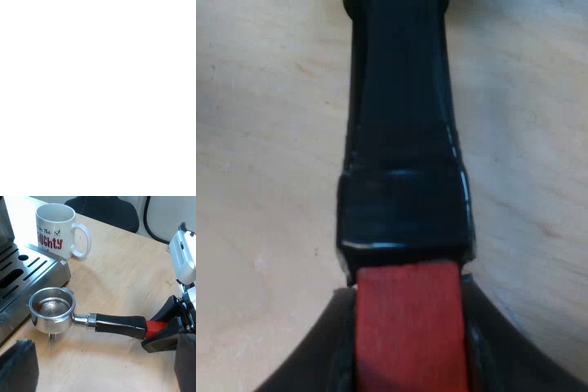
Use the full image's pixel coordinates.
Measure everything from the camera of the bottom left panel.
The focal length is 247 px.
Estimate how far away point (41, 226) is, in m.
0.493
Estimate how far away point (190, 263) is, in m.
0.267
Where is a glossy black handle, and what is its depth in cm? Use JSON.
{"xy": [118, 324], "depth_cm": 33.3}
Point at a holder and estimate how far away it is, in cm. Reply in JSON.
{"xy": [52, 314], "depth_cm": 34.7}
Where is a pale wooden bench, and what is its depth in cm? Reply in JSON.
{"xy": [128, 269], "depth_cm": 55.6}
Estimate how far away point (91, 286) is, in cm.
50.3
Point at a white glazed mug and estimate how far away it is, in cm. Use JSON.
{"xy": [56, 230], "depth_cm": 49.0}
